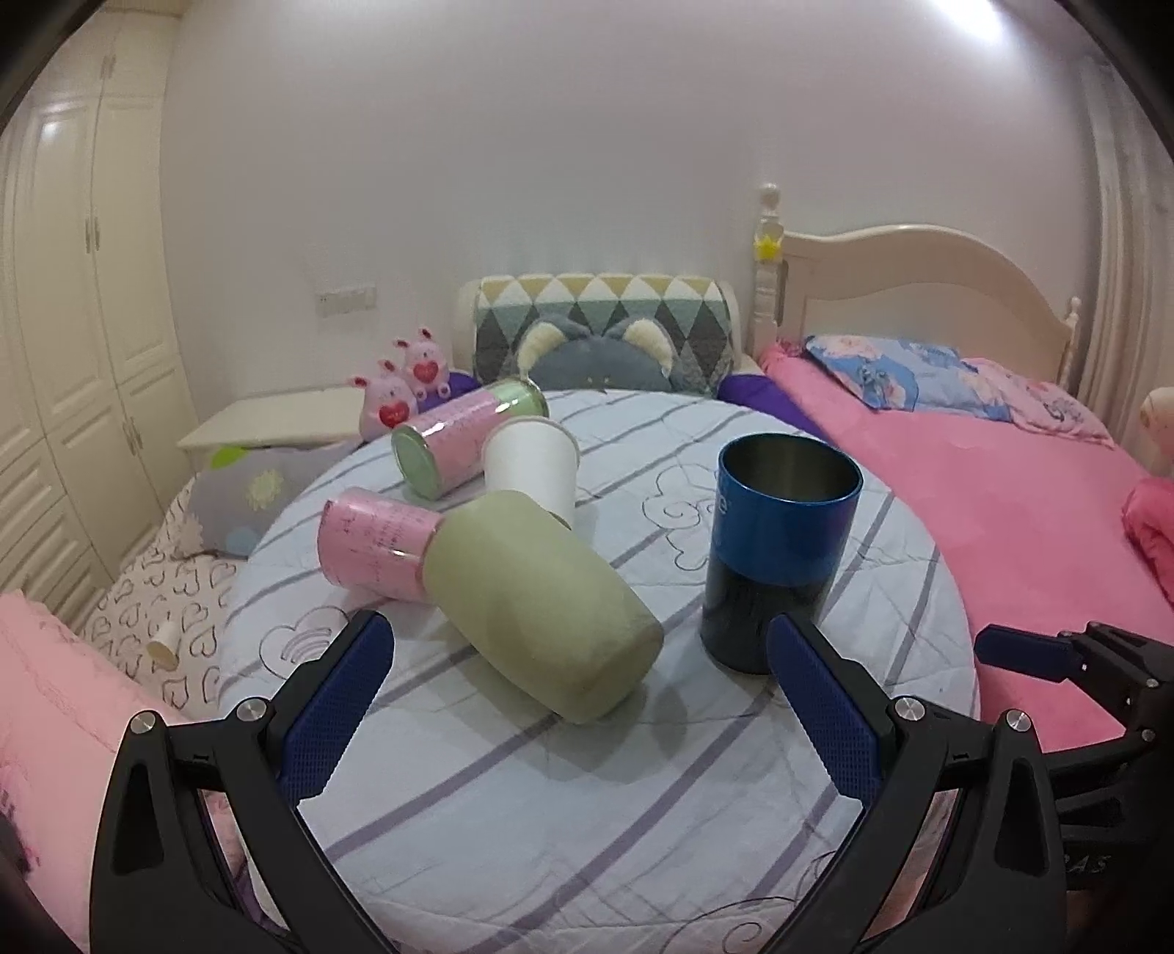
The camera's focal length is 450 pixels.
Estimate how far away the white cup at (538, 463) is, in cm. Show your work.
True size ≈ 6.9 cm
Edges: (486, 441), (577, 480)
Apparent size = √((577 − 486)² + (480 − 441)²) = 99 px
Distance = focal length × true size ÷ apparent size = 450 × 6.9 ÷ 99 = 31.4 cm
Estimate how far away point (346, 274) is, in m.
1.19
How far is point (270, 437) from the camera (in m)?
1.10
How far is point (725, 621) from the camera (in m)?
0.20
